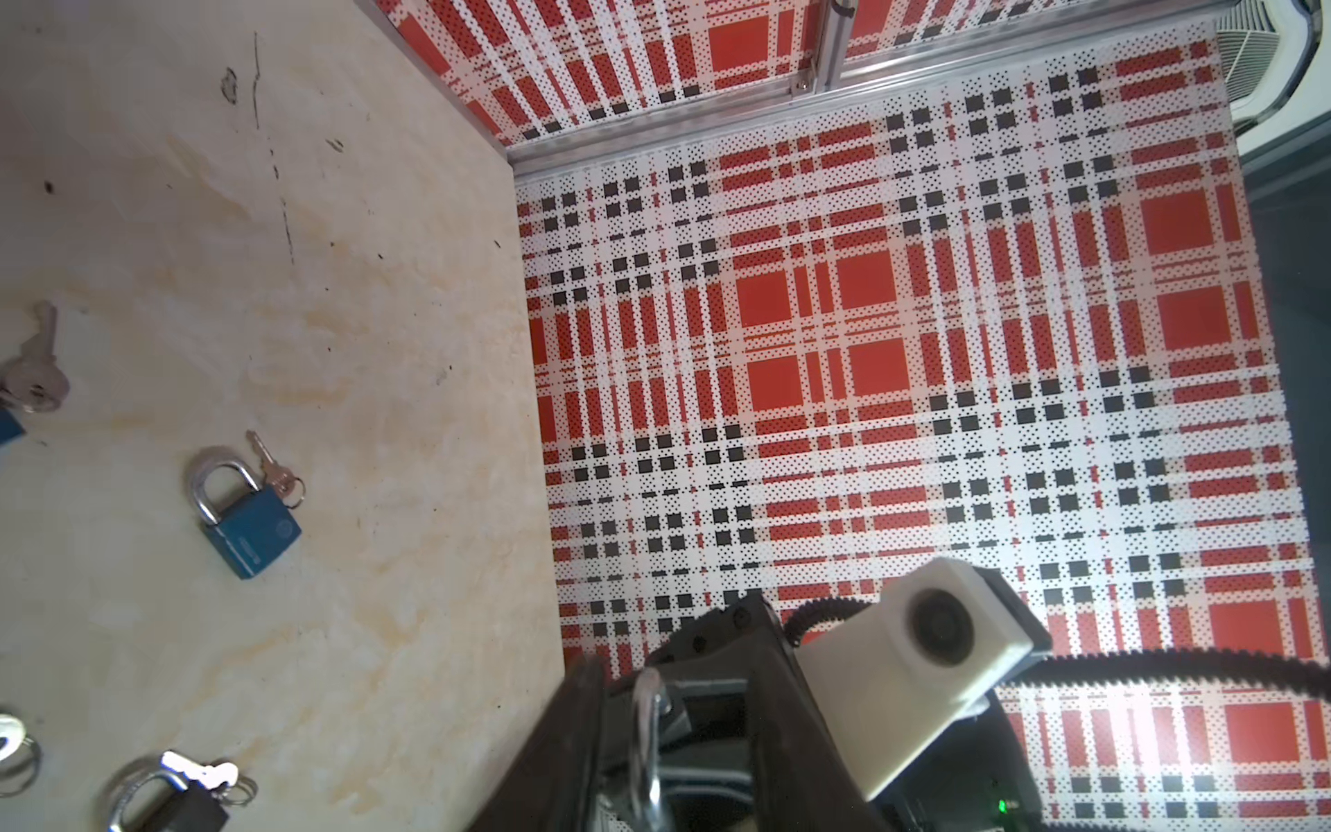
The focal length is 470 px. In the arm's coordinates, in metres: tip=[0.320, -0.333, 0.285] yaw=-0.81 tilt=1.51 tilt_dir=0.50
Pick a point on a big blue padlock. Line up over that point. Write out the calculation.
Big blue padlock: at (251, 530)
Where the gripper would land: left of the image
Gap right in the image ≈ 0.063 m
Gap up in the image ≈ 0.120 m
Image right, in the arm's axes = (cos(yaw), sin(yaw)) = (cos(-0.81), sin(-0.81)) = (0.689, -0.724)
Image up, in the arm's axes = (-sin(yaw), cos(yaw)) = (0.724, 0.689)
Move = gap right · image right + gap up · image up = 0.063 · (0.689, -0.724) + 0.120 · (0.724, 0.689) = (0.130, 0.037) m
Goal = tip + move = (0.320, -0.333) + (0.130, 0.037) = (0.450, -0.296) m
Distance to move = √(0.130² + 0.037²) = 0.135 m
Lined up before the move (within 0.02 m)? 0.135 ≥ 0.02, so no
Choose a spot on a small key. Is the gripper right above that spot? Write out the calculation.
Small key: at (279, 475)
Where the gripper would land: left of the image
Gap right in the image ≈ 0.062 m
Gap up in the image ≈ 0.159 m
Image right, in the arm's axes = (cos(yaw), sin(yaw)) = (cos(-0.81), sin(-0.81)) = (0.689, -0.724)
Image up, in the arm's axes = (-sin(yaw), cos(yaw)) = (0.724, 0.689)
Move = gap right · image right + gap up · image up = 0.062 · (0.689, -0.724) + 0.159 · (0.724, 0.689) = (0.158, 0.065) m
Goal = tip + move = (0.320, -0.333) + (0.158, 0.065) = (0.478, -0.268) m
Distance to move = √(0.158² + 0.065²) = 0.171 m
Lined up (within 0.02 m)? 0.171 ≥ 0.02, so no
